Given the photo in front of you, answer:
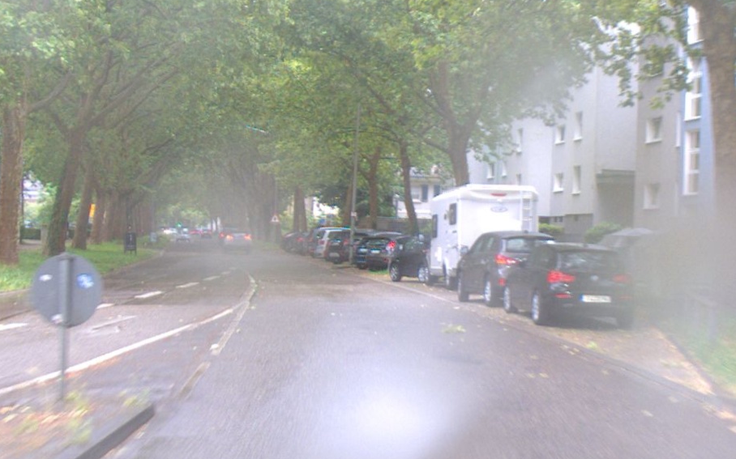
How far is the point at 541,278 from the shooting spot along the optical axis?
895 inches

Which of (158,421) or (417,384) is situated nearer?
(158,421)

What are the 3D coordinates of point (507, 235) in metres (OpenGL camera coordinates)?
(2.99, -0.12, -27.75)

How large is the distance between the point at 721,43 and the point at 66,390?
1525 centimetres

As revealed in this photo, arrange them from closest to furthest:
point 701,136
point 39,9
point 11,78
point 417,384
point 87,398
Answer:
1. point 87,398
2. point 417,384
3. point 11,78
4. point 39,9
5. point 701,136

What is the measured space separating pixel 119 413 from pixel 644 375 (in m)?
6.34

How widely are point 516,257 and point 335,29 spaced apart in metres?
25.3

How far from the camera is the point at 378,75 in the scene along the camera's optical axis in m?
53.0

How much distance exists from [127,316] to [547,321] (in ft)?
23.5

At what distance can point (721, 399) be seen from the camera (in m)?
12.0

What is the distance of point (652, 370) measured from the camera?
14391 mm

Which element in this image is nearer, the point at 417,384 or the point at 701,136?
the point at 417,384

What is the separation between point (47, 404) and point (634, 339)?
410 inches

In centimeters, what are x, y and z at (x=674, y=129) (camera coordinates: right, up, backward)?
(1273, 400, -5351)

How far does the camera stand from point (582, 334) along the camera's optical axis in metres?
19.4

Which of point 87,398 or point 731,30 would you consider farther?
point 731,30

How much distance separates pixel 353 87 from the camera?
202 ft

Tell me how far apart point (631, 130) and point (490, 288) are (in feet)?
132

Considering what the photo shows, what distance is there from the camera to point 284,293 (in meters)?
29.8

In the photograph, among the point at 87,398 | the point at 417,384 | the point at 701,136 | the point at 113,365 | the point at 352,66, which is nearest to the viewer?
the point at 87,398

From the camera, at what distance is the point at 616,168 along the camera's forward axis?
219ft

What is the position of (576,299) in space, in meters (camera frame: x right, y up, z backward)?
(3.61, -1.17, -22.45)

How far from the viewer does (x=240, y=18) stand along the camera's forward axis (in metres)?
41.8
